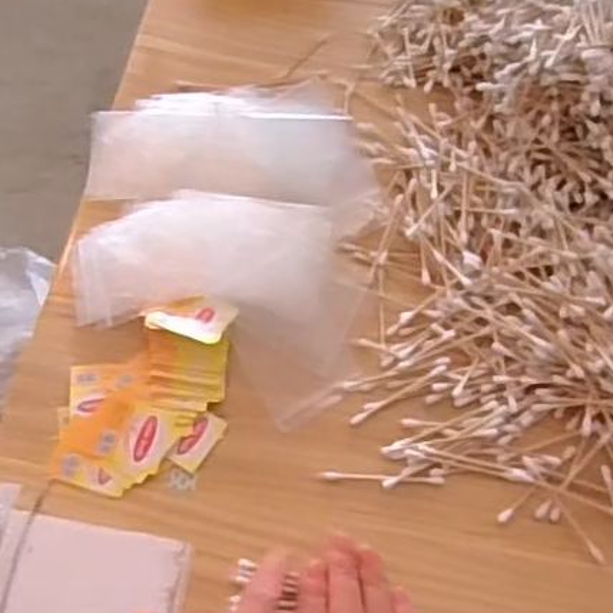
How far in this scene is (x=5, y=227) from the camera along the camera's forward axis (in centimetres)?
132.1

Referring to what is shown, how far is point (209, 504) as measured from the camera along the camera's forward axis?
0.50 meters

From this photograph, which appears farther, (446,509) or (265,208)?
(265,208)

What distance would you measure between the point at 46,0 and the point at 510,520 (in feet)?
4.41

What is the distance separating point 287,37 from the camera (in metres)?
0.71

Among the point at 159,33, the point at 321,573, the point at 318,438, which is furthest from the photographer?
the point at 159,33

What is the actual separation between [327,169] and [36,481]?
0.922ft

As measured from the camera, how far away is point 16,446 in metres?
0.50

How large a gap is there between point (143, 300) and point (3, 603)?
191 millimetres

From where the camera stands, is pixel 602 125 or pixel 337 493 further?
pixel 602 125

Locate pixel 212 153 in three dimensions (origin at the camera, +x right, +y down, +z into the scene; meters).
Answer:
(-0.064, -0.104, 0.581)

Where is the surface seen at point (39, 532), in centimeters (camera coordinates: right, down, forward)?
(-15.1, 12.7, 47.9)

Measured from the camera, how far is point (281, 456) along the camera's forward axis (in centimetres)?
51.6

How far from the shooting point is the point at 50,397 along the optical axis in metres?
0.52

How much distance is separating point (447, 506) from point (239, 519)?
0.396ft

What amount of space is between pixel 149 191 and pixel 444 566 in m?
0.31

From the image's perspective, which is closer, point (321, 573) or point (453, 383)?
point (321, 573)

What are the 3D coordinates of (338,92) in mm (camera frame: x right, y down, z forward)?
(24, -166, 666)

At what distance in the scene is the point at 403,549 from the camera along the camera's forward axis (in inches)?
19.41

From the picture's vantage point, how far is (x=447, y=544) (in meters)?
0.50

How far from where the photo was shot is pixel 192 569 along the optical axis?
1.580ft

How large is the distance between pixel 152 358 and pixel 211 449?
0.220ft

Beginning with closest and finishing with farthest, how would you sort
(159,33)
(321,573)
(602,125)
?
(321,573) < (602,125) < (159,33)
